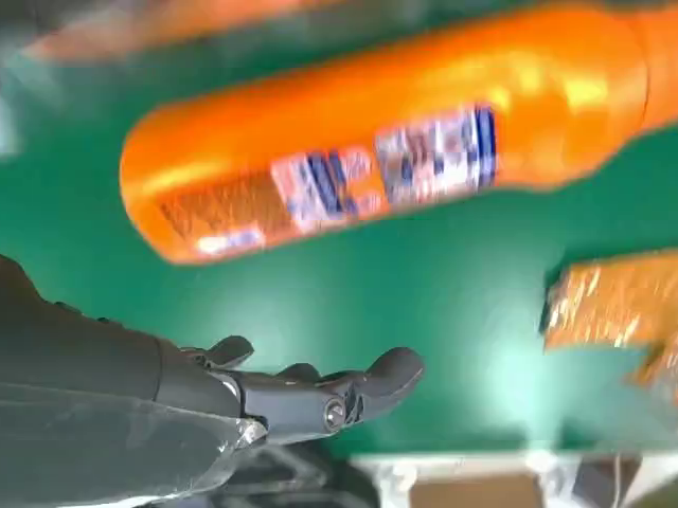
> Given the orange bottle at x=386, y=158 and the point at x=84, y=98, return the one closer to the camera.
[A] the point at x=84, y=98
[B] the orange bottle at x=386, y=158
[B] the orange bottle at x=386, y=158
